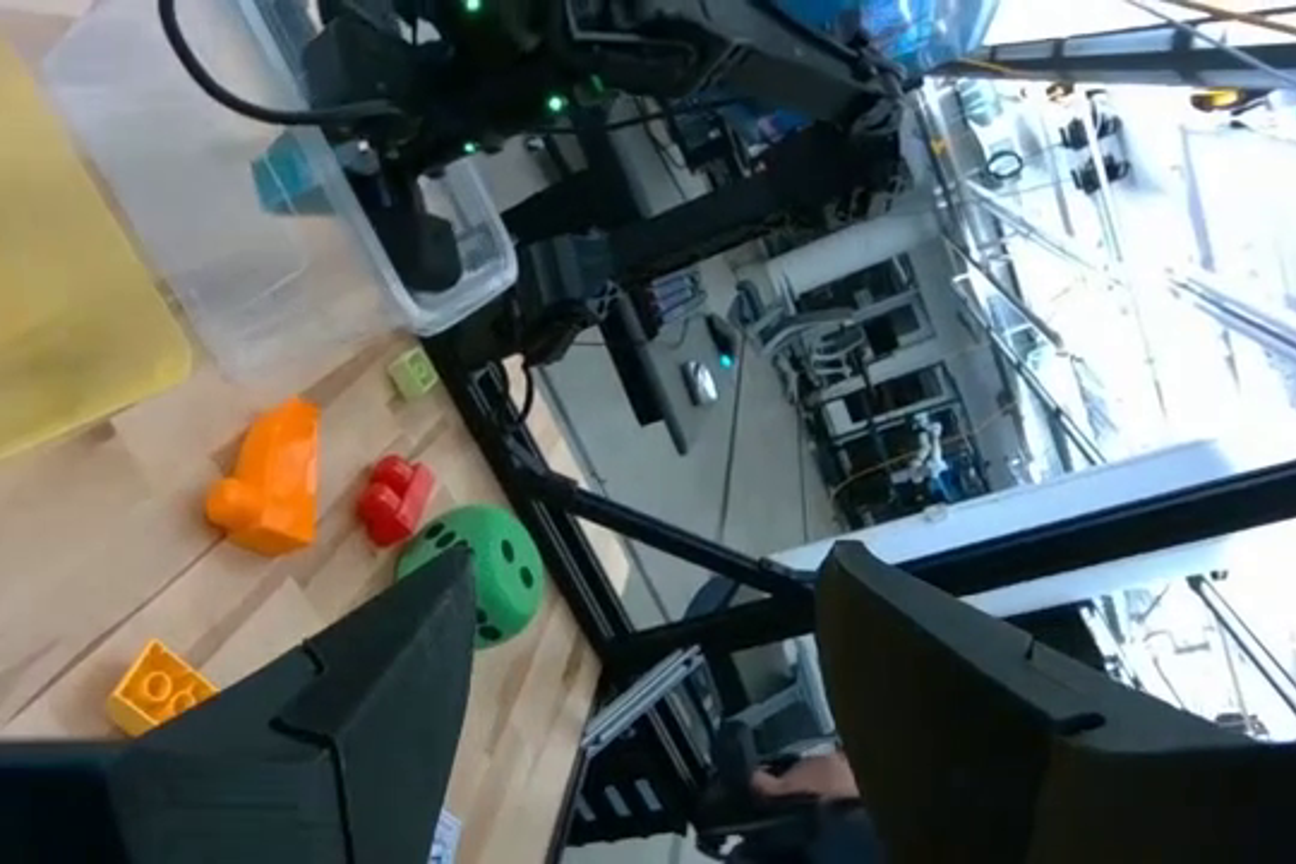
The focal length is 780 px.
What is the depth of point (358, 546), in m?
0.539
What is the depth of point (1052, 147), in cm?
467.4
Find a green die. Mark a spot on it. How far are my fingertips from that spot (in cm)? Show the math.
Where the fingertips would meet: pixel (644, 575), depth ≈ 11.0 cm
Green die: pixel (478, 526), depth ≈ 55.2 cm
Ahead = object depth − fingertip depth = 55.2 − 11.0 = 44.2 cm
Right of the fingertips ≈ -7.7 cm
Down from the fingertips ≈ 4.3 cm
Total distance = √(ahead² + right² + down²) = √(44.2² + (-7.7)² + 4.3²) = 45.1 cm
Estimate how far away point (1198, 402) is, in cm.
437.1
